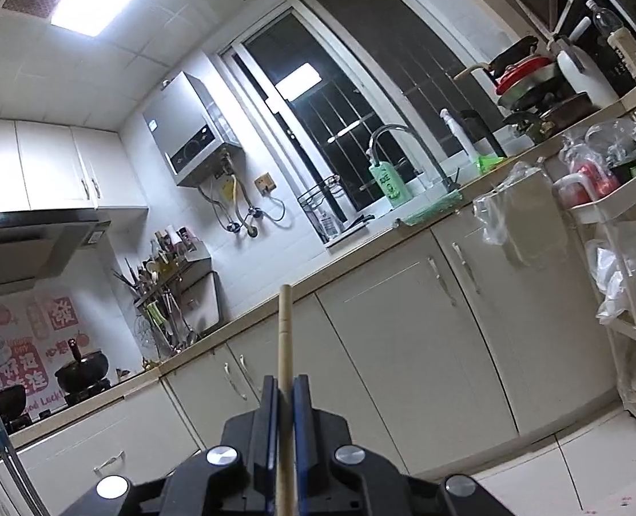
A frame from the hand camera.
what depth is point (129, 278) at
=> 1.79 meters
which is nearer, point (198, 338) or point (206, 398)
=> point (206, 398)
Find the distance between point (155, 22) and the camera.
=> 1.38 meters
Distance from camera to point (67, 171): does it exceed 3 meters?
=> nope
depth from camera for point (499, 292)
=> 0.82 meters
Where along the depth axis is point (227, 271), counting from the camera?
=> 1.74 meters
